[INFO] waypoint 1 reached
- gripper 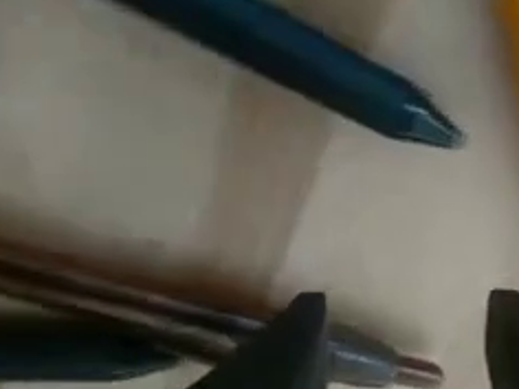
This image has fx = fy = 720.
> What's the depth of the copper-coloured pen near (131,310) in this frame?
5.0 in.
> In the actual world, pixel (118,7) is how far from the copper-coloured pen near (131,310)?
2.0 in.
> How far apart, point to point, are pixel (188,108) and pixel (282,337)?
1.7 in.
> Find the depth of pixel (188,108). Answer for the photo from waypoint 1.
4.5 in.
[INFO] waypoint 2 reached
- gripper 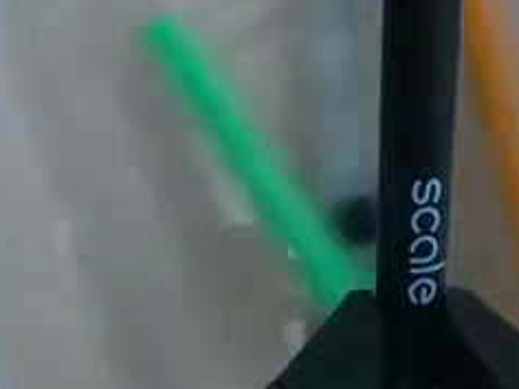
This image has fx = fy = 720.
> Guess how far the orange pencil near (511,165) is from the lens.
5.5 in.
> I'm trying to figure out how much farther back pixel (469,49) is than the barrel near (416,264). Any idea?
2.0 in.
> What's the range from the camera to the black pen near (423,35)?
3.4 in.
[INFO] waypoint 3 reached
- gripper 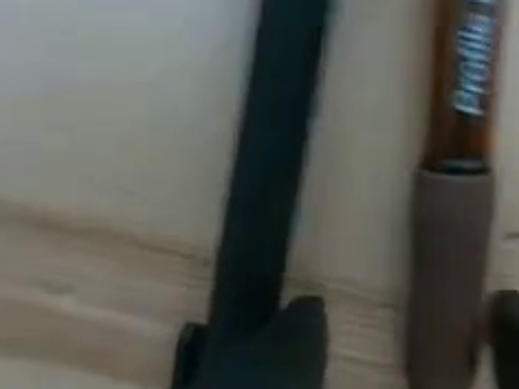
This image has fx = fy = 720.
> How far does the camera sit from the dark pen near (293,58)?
3.4 in.
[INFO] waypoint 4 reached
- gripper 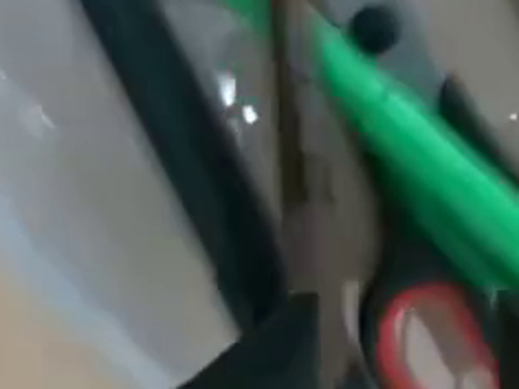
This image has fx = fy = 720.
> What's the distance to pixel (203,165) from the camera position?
5.7 in.
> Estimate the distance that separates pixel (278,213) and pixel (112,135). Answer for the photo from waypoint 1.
1.2 in.
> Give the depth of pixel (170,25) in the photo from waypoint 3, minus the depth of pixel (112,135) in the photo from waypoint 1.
-1.0 in.
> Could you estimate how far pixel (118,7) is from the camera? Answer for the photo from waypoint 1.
4.1 in.
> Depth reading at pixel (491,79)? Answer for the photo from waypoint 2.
5.5 in.
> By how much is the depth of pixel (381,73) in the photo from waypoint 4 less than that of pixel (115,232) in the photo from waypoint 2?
0.9 in.
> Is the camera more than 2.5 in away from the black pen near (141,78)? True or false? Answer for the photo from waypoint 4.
True.
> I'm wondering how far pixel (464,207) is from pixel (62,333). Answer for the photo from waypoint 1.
2.9 in.
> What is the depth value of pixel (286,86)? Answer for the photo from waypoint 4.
5.6 in.
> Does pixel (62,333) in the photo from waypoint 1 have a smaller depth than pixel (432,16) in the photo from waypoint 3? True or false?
False.
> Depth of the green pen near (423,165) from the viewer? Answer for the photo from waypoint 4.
5.1 in.
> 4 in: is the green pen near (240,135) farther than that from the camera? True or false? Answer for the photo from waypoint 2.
True.
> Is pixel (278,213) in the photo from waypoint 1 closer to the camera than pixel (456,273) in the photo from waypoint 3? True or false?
False.
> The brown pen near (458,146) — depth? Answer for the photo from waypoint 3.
3.4 in.
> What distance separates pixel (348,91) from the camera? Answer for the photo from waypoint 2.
5.8 in.
